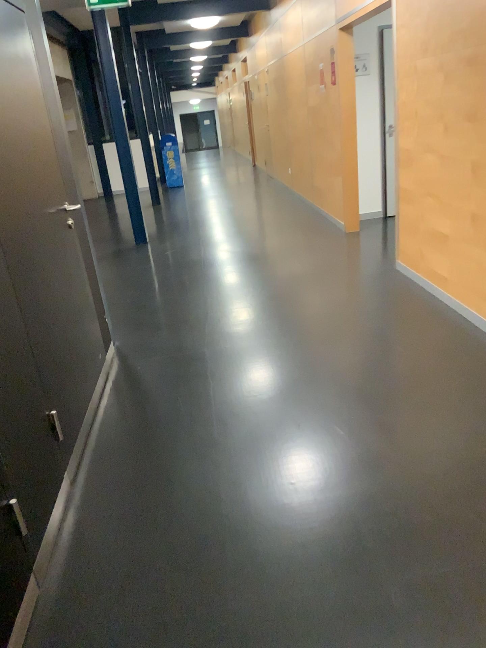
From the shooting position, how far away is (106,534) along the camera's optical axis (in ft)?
6.45

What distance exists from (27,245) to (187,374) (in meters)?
1.29

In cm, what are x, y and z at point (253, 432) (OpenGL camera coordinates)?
(5, -53, -247)

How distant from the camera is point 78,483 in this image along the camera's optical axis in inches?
88.6

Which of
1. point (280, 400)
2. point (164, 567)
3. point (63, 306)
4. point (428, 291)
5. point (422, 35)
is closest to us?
point (164, 567)

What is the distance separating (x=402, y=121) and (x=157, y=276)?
2431 mm

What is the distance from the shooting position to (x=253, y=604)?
1614mm

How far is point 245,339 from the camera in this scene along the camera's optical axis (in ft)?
11.4

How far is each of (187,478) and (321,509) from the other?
575 millimetres

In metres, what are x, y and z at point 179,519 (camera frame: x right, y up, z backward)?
(-0.23, -0.75, -1.99)

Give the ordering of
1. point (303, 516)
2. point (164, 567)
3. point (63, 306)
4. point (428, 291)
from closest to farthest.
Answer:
point (164, 567)
point (303, 516)
point (63, 306)
point (428, 291)

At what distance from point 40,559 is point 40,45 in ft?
7.68

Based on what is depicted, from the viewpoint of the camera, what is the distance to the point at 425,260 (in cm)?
394

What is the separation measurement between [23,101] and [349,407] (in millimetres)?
1955

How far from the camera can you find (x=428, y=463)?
6.97 ft

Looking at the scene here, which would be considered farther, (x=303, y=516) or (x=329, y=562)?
(x=303, y=516)

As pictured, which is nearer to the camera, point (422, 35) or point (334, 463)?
point (334, 463)

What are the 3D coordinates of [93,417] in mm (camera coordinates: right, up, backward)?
(-751, -511, -2727)

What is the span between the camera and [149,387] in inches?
118

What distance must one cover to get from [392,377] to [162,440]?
4.03ft

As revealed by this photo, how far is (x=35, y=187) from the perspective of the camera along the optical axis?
2.22 metres

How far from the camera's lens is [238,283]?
14.9ft
